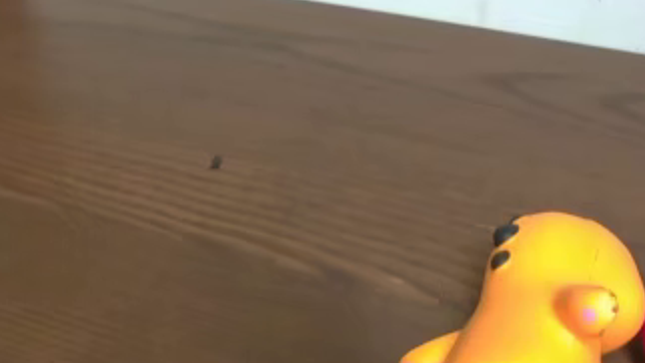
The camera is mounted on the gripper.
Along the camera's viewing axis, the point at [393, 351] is 30 centimeters out.
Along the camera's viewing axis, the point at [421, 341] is 30 centimeters out.
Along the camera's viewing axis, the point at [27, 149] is 41 centimeters out.
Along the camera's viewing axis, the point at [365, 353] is 29 centimeters out.
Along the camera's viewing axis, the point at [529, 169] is 42 centimeters out.
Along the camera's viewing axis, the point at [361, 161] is 42 centimeters out.
